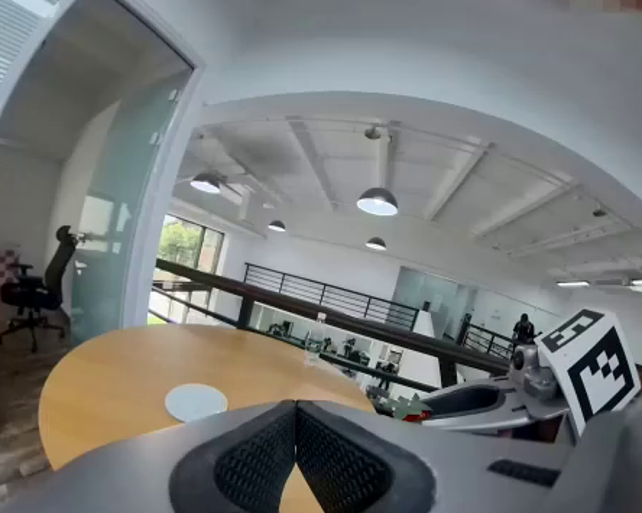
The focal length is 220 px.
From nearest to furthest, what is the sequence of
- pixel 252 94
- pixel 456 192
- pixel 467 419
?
pixel 467 419 < pixel 252 94 < pixel 456 192

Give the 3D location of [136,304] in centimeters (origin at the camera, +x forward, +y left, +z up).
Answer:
(106.7, 115.6, -26.3)

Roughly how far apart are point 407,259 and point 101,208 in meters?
6.509

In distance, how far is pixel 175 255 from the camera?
507.6 centimetres

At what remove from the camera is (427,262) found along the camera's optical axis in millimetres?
6145

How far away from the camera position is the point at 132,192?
42.82 inches

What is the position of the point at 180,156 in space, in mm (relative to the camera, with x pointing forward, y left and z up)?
(1252, 910, 704)

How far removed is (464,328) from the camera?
565.5cm

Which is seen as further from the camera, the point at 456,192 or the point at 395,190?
the point at 395,190

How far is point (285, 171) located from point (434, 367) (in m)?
5.337

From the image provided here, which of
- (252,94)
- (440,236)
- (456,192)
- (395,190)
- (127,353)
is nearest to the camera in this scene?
(127,353)

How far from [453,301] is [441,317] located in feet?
1.960

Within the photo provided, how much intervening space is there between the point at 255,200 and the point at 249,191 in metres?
0.289

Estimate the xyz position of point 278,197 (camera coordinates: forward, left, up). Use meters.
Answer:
(6.259, 1.205, 1.743)

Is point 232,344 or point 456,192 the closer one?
point 232,344

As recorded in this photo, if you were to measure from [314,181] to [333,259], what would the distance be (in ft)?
7.391

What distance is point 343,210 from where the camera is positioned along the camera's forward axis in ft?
21.901

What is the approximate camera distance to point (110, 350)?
1.497 feet

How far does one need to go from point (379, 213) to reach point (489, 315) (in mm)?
5695

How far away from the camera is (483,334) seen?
17.850 feet

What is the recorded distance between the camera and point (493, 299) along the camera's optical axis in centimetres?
584.7

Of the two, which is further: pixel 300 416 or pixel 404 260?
pixel 404 260

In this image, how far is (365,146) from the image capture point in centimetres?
397.4
